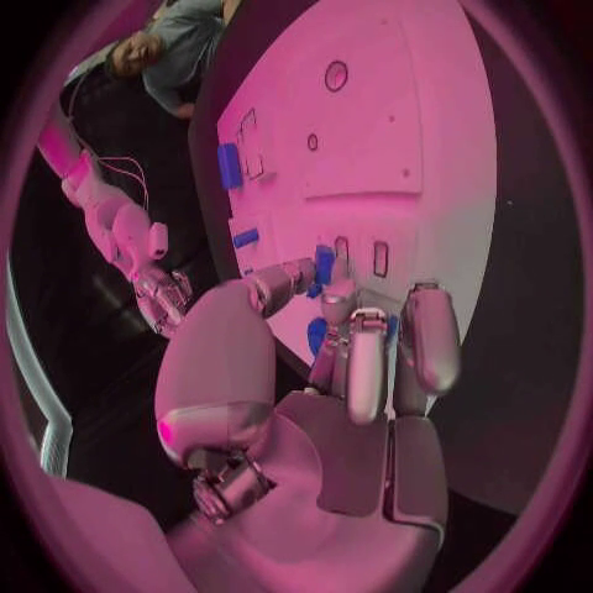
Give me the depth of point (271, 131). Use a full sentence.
Measured from the camera, point (271, 131) is 0.153 m away.
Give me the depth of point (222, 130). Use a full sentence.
Measured from the camera, point (222, 130) is 0.223 m away.
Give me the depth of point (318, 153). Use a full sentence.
Measured from the camera, point (318, 153) is 0.125 m away.
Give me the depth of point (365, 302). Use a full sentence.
Measured from the camera, point (365, 302) is 0.148 m away.
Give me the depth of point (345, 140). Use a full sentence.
Measured from the camera, point (345, 140) is 0.104 m away.
